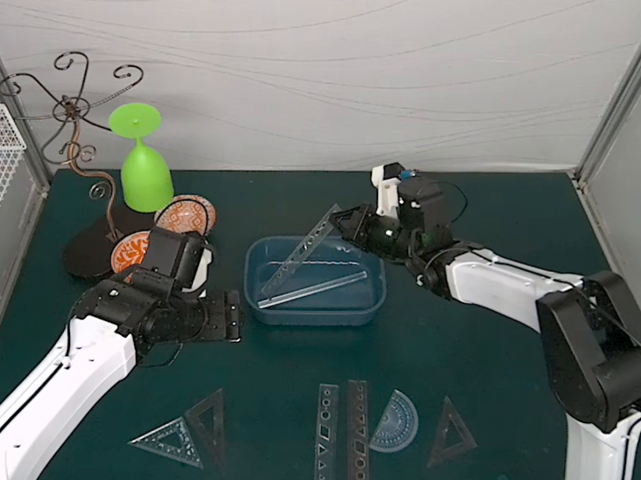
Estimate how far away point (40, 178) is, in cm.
123.1
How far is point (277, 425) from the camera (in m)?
0.889
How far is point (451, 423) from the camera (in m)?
0.892
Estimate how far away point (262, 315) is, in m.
0.997
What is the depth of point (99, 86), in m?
0.912
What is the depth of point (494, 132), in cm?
120.3
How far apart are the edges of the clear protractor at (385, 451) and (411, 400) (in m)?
0.089
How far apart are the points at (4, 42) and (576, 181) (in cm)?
118.1
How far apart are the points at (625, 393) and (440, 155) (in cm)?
75.7
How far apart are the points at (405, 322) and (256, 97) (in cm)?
51.9
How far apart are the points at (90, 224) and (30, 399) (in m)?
0.687
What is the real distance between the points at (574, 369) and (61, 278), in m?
0.889
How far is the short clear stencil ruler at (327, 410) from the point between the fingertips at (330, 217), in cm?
31.2
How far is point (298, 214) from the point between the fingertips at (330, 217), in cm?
17.7
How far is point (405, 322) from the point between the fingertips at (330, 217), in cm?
24.0
